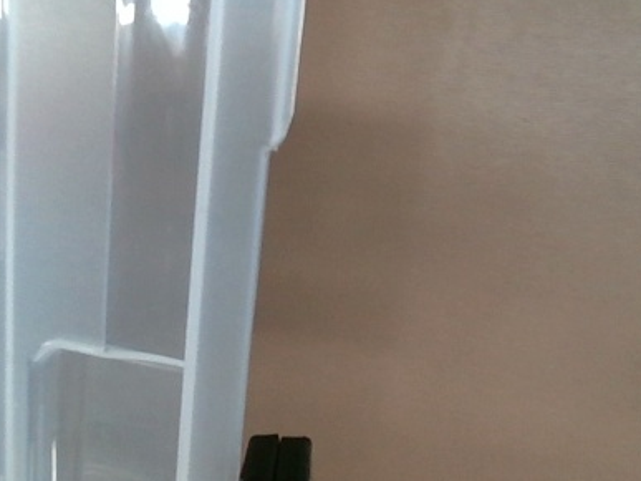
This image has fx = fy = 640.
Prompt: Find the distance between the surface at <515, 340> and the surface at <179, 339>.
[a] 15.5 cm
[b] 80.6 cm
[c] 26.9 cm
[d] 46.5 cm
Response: a

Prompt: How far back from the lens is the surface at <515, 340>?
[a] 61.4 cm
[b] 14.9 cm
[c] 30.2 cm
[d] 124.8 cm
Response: c

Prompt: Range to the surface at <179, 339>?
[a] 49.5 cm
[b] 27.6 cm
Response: b

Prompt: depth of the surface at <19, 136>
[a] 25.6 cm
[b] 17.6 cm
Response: a

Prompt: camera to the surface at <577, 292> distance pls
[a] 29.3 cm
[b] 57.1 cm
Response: a

